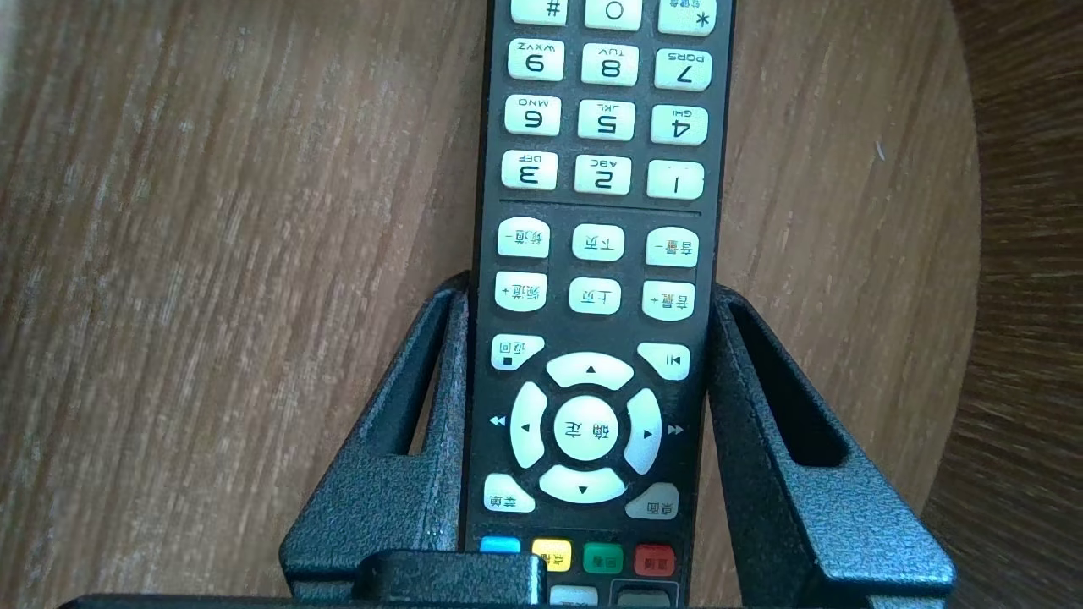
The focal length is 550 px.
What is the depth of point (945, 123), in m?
0.140
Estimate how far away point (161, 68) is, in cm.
12.0
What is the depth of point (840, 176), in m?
0.138
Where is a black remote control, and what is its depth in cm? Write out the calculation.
Pixel: (596, 253)
Opposite edges: (473, 290), (708, 306)
Span in the image = sqrt((708 - 473)^2 + (306 - 290)^2) = 236 px
Actual span: about 4.0 cm
Distance = focal length * actual span / span in the image = 550 * 4.0 / 236 = 9.3 cm
